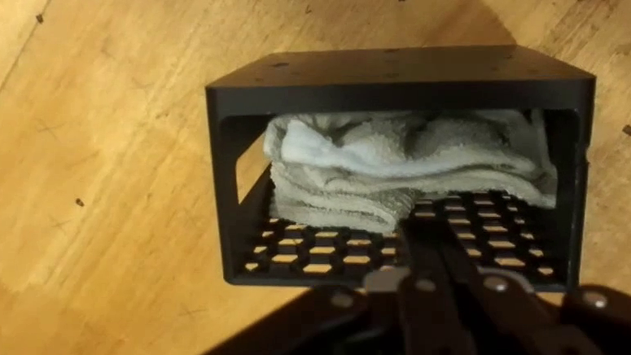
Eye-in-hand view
(1) Does the gap between the lens and the black open-topped box at [400, 98] exceed 50 centimetres?
Solution: No
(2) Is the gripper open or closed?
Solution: It looks closed
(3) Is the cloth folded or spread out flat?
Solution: Folded
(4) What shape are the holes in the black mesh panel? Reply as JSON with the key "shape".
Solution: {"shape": "hexagon"}
(5) Say whether the light grey cloth at [347, 195] is located less than 50 centimetres from the camera that shot this.
Solution: Yes
(6) Can you tell if the spot at pixel [72, 59] is more than 30 centimetres away from the camera?
Solution: Yes
